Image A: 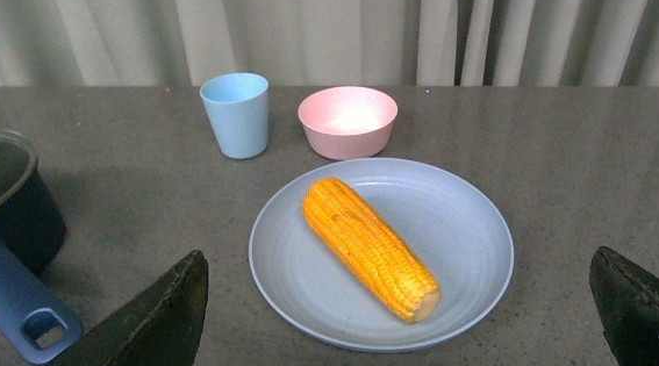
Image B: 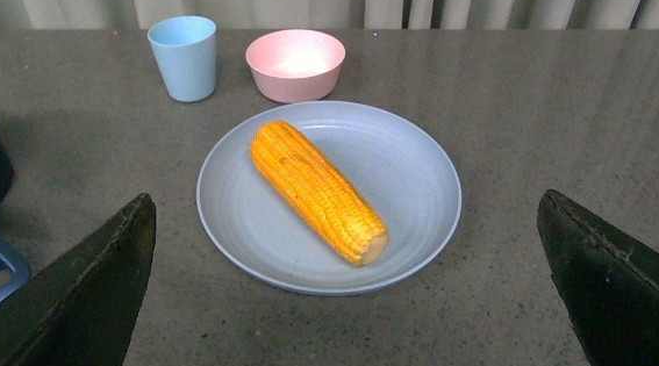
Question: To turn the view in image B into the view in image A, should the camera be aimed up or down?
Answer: up

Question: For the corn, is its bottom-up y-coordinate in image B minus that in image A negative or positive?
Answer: positive

